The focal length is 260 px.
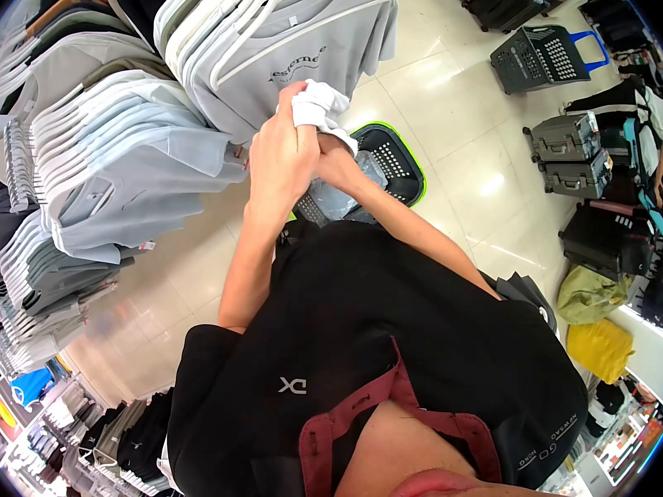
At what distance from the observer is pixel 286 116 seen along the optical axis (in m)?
0.217

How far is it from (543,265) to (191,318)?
3.187 meters

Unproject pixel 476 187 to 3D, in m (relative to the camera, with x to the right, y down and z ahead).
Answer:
(1.028, -0.425, 1.554)

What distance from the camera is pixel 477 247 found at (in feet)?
5.434

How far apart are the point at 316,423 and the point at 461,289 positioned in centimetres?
24.2

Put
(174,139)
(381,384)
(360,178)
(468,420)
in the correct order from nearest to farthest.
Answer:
(468,420) → (381,384) → (360,178) → (174,139)

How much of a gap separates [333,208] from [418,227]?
1.112 metres

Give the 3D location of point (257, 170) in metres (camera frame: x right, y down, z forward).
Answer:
(-0.074, -0.079, 0.242)

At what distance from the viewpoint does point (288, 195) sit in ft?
0.789

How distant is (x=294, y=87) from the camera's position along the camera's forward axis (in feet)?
0.741

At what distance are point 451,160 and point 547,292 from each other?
1883 mm

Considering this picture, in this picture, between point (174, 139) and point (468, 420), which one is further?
point (174, 139)

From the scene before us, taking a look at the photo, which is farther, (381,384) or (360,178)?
(360,178)

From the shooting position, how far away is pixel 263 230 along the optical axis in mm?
255

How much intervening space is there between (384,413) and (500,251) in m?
1.994

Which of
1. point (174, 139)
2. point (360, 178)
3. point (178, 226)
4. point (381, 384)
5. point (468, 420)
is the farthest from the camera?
point (178, 226)

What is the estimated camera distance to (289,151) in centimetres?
22.0

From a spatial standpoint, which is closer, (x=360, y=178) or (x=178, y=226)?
(x=360, y=178)

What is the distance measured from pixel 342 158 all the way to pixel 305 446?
34.5cm

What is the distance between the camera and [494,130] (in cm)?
150.3

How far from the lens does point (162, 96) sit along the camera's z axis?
0.378 meters

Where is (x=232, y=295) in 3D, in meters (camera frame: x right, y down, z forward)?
(-0.129, 0.062, 0.312)

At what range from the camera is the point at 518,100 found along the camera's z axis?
1.464 m
